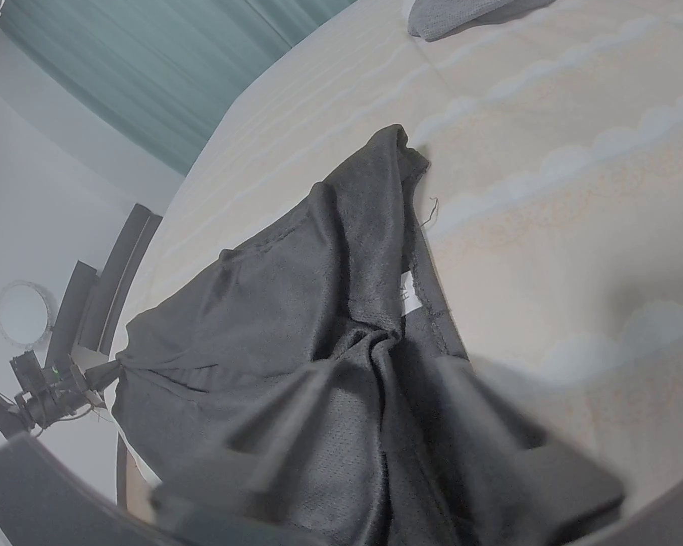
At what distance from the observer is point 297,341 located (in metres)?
0.151

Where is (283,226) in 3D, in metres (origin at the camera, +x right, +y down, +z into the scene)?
(-0.043, -0.033, 0.189)

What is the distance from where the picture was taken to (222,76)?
133.5 cm

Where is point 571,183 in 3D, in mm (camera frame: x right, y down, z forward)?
(96, -35, 79)

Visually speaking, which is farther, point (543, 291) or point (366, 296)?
point (366, 296)

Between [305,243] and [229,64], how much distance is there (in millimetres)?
1797

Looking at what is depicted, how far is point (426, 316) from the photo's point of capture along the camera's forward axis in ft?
0.351

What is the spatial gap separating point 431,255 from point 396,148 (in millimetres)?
60

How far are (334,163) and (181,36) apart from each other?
1.853m

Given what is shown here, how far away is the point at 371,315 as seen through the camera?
131 millimetres

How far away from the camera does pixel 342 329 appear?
5.59 inches

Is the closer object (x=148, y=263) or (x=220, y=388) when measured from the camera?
(x=220, y=388)

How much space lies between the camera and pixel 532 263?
0.084m

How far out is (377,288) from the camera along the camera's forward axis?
4.64 inches

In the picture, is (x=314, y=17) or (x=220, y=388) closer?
(x=220, y=388)

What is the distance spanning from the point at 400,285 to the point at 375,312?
2.0 centimetres

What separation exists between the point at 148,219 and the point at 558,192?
8.578 feet

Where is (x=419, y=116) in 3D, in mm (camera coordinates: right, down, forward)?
(53, -110, 157)

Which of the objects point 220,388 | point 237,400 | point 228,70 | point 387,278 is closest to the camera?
point 387,278

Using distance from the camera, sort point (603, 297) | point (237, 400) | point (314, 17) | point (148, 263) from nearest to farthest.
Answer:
point (603, 297) < point (237, 400) < point (148, 263) < point (314, 17)

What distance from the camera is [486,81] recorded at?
4.99 inches

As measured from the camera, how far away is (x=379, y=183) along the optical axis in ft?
0.422

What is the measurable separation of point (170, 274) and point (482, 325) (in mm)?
492
